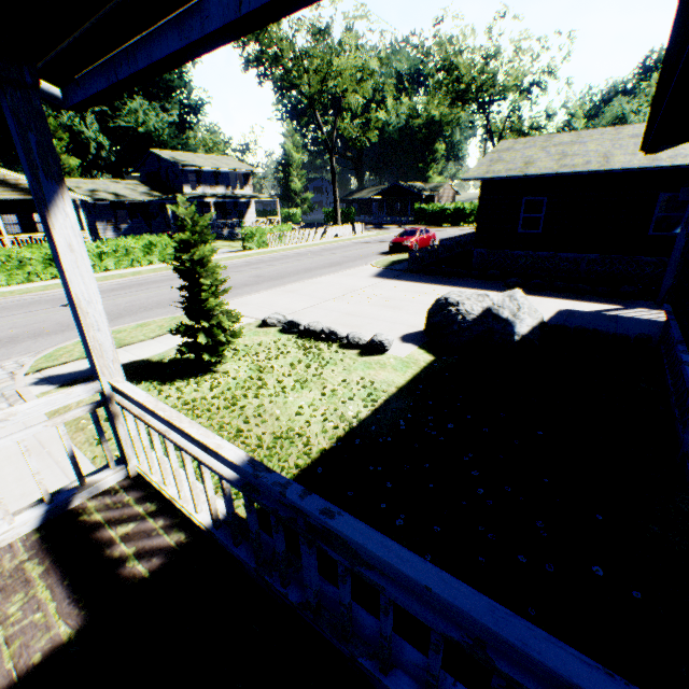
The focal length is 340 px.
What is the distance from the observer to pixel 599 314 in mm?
11023

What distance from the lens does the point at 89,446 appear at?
561 centimetres

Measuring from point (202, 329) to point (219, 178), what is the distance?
43809mm

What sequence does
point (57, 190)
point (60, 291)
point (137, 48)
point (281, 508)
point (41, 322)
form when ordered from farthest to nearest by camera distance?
point (60, 291) > point (41, 322) > point (57, 190) > point (137, 48) > point (281, 508)

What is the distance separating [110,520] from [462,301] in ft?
27.1

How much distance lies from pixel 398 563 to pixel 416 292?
1363cm

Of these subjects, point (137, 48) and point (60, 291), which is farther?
point (60, 291)

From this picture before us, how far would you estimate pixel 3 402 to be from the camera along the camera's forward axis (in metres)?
6.93

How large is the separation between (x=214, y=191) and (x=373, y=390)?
149ft

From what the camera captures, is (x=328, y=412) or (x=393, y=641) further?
(x=328, y=412)

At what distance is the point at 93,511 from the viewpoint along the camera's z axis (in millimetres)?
3129

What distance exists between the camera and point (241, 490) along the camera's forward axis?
220 centimetres

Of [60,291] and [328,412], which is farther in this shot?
[60,291]

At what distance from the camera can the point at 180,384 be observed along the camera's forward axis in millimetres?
7473

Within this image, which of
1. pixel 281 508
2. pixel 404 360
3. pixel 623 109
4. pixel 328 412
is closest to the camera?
pixel 281 508

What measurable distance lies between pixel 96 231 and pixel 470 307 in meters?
40.6

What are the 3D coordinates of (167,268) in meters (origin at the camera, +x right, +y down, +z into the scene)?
(-11.05, -4.74, 21.50)

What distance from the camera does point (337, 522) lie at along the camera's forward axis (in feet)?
5.53

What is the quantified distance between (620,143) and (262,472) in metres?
20.9

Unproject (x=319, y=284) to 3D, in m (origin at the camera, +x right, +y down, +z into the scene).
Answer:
(-1.17, -2.78, 16.00)

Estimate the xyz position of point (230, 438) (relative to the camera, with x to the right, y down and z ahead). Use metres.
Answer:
(-1.86, 1.54, 5.63)

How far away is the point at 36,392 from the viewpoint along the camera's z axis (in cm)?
716

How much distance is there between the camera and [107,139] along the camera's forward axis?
49.1 meters
